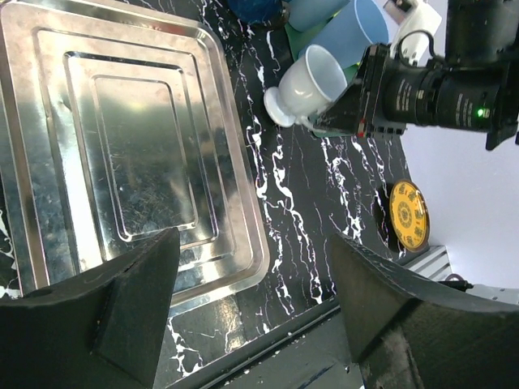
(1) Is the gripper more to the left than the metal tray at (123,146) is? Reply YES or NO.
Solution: NO.
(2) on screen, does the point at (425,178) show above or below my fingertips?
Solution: In the camera image, the point at (425,178) is above the fingertips.
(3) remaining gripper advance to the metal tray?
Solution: 17.3 cm more.
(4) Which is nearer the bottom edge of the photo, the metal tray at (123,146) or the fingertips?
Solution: The fingertips are nearer the bottom of the photo than the metal tray at (123,146).
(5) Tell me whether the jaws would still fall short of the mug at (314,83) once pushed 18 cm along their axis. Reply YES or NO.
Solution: YES.
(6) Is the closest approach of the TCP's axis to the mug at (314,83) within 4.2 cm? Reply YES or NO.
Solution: NO.
